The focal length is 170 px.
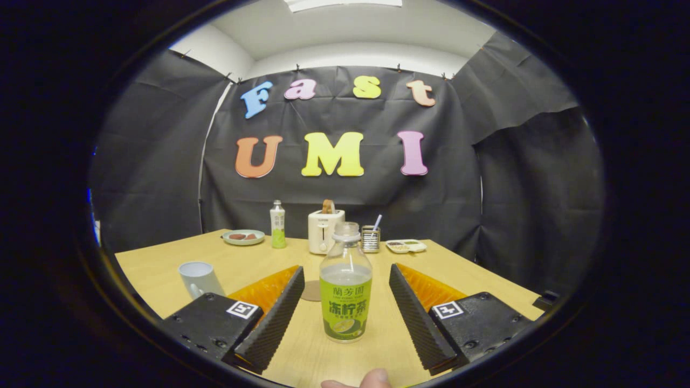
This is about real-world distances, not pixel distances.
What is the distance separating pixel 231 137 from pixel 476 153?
1.484 m

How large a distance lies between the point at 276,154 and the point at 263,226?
0.446 m

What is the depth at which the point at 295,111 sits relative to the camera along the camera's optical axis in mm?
852

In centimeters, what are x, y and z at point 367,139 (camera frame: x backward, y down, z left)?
(-83.5, -33.8, -8.9)

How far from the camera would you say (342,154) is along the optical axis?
2.742ft

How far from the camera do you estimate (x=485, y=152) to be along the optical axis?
0.692m

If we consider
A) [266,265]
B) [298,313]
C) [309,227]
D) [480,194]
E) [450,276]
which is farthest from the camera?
[480,194]

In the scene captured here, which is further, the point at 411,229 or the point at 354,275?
the point at 411,229

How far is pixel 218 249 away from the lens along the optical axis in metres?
0.493

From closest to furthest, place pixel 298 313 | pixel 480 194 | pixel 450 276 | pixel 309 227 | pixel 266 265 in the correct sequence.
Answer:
pixel 298 313 → pixel 450 276 → pixel 266 265 → pixel 309 227 → pixel 480 194

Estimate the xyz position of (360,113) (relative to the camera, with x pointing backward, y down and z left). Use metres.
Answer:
(-0.840, -0.518, -0.057)

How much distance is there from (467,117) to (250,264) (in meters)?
1.325

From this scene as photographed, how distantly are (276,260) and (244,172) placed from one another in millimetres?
660

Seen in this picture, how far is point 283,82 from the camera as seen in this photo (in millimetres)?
856

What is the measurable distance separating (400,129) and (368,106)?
0.231 m

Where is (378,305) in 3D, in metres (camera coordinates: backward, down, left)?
(-0.266, 0.236, -0.054)

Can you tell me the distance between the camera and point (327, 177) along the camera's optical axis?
32.94 inches

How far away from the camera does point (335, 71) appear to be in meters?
0.852

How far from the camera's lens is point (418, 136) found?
80.2 centimetres

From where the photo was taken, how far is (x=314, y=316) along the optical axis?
0.220m

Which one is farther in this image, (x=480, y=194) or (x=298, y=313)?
(x=480, y=194)

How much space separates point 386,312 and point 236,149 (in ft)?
3.734

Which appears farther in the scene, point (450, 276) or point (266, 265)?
point (266, 265)
